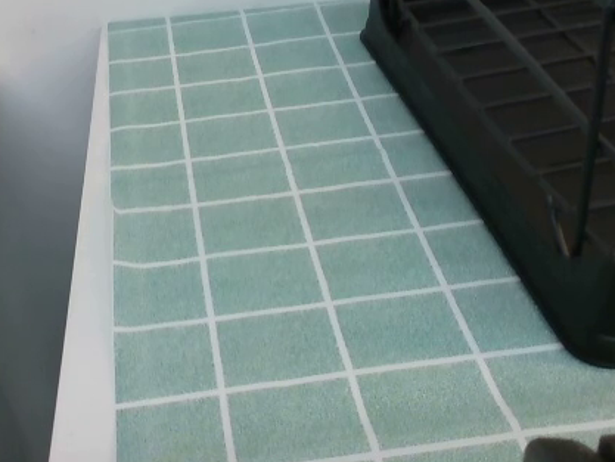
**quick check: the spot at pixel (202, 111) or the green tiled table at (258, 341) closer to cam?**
The green tiled table at (258, 341).

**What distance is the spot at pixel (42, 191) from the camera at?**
Around 69.3 cm.

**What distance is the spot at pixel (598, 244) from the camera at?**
Around 35.0 cm.

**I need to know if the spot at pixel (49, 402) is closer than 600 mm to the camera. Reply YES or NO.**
NO.

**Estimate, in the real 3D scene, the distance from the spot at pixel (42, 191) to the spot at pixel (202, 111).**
Around 21.8 cm.

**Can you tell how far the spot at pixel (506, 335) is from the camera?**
Around 37.9 cm.

